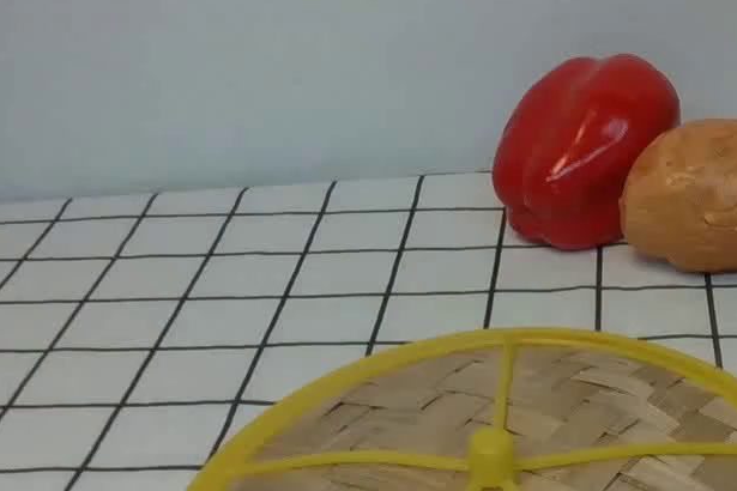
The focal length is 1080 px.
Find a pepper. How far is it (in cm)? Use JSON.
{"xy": [597, 108], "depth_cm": 45.6}
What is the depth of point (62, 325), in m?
0.472
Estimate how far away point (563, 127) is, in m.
0.458
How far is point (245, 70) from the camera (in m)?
0.532
